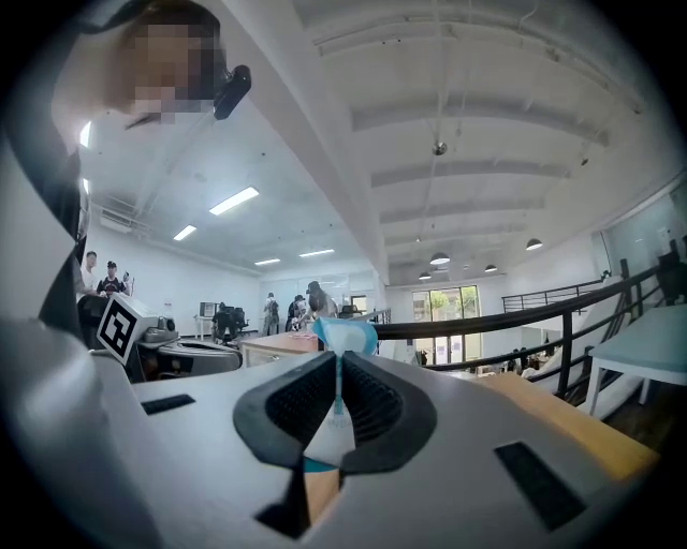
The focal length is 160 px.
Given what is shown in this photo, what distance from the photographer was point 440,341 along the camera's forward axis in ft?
24.799

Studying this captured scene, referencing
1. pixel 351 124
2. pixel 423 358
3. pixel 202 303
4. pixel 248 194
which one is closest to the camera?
pixel 351 124

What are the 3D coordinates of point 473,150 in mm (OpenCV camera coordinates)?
(2621, -2466, 2229)

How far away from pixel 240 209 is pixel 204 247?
9.305 feet

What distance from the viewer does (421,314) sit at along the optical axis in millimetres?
7450

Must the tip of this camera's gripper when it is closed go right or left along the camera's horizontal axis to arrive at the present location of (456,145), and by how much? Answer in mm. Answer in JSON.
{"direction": "right", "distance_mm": 2124}

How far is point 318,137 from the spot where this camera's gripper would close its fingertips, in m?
1.305

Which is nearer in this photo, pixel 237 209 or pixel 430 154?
pixel 430 154

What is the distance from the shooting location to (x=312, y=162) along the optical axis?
1.133 m

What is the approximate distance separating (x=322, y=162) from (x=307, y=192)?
2.824 metres

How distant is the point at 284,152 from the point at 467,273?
8190 millimetres

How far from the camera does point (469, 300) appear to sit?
694.9 cm

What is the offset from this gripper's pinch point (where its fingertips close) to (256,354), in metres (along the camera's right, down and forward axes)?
(-0.903, 0.795, 1.398)

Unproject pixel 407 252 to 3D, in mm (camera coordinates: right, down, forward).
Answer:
(2862, -959, 6826)

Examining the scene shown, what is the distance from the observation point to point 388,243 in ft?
20.110

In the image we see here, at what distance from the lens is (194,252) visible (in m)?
4.747

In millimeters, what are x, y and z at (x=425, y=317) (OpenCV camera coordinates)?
(4109, 2153, 7366)

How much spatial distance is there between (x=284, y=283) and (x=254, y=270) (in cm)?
172.2

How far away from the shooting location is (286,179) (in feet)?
10.348

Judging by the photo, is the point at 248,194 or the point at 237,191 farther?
the point at 237,191

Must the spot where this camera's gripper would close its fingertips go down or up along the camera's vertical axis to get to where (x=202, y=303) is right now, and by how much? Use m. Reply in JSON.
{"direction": "down", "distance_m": 0.980}

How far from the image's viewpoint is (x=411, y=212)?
4.526m

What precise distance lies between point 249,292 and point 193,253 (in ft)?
9.743

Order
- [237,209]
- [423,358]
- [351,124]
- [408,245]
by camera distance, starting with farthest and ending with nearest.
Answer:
[423,358]
[408,245]
[237,209]
[351,124]

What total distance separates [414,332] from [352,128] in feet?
9.112

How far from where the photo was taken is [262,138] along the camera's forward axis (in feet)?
6.858
